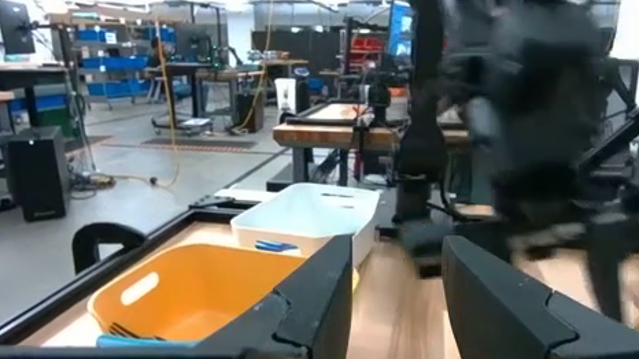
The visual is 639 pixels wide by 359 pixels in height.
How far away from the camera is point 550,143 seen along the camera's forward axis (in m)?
0.255

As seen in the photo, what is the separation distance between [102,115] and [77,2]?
134.5 cm

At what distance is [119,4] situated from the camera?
5369 millimetres

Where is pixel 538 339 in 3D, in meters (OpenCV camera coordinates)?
(0.030, 0.022, 0.059)

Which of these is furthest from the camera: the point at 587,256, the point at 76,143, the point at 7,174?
the point at 76,143

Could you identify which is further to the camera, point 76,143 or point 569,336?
point 76,143

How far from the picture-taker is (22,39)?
3.848m

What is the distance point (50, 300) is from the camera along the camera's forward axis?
0.506m

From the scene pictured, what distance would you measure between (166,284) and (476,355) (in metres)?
0.427

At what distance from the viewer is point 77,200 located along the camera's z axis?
3.639 m

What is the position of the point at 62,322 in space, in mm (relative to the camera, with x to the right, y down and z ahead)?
(-267, 150, 488)

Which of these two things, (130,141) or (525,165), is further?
(130,141)

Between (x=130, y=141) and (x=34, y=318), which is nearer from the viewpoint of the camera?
(x=34, y=318)

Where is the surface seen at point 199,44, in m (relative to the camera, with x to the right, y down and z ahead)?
(-1.404, -1.601, 5.406)

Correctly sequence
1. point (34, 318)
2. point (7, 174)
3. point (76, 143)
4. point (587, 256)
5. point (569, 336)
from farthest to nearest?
1. point (76, 143)
2. point (7, 174)
3. point (34, 318)
4. point (587, 256)
5. point (569, 336)

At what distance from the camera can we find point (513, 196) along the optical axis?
28.0 centimetres

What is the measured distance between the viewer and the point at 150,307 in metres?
0.440

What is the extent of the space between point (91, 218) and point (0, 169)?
3.595 feet

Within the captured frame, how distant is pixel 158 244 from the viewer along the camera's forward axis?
2.190 ft

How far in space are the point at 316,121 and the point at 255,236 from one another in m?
1.450

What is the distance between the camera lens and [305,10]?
5.200 m

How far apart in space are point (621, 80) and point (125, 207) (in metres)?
3.339

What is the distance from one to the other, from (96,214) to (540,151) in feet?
11.543
